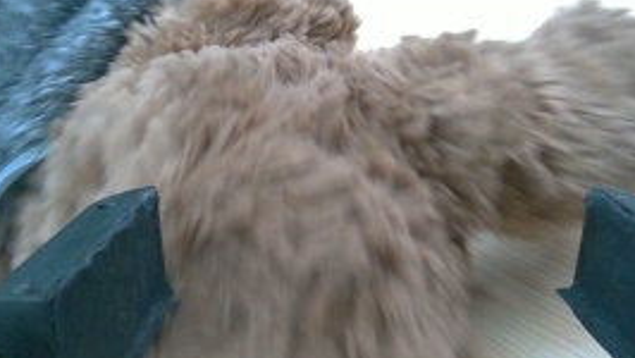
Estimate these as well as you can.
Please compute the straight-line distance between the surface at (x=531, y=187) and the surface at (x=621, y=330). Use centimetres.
6.9
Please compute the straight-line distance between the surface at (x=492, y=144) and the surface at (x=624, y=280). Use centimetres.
6.3
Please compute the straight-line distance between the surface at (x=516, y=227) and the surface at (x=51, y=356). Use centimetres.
13.9
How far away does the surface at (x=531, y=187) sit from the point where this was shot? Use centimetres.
14.8
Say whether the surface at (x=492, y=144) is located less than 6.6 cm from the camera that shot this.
No
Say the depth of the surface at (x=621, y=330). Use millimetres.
83
